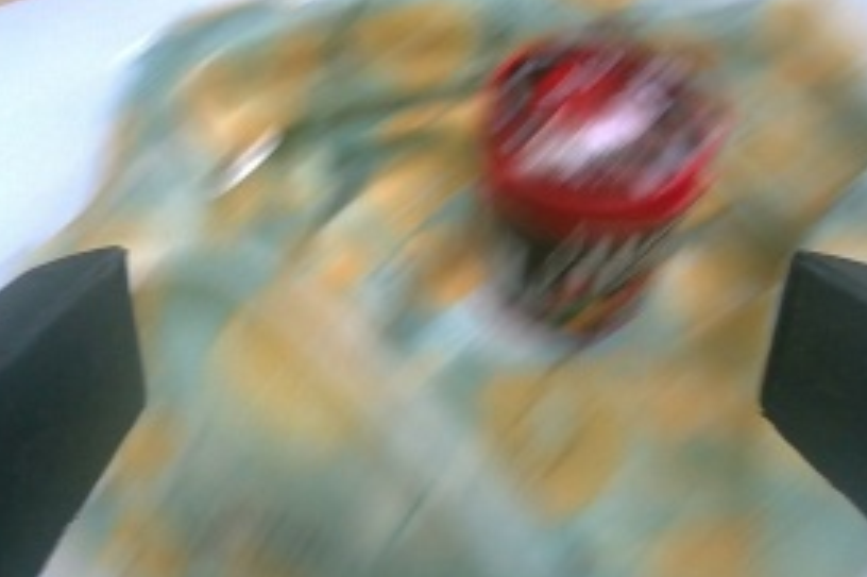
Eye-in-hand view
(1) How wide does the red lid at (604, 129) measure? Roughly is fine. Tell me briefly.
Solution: roughly 6cm
